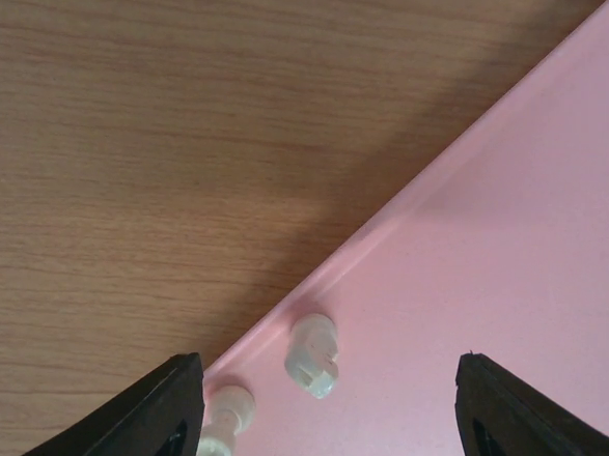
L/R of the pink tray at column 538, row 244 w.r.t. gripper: right
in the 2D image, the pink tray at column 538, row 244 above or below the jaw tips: above
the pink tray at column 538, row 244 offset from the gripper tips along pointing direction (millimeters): 60
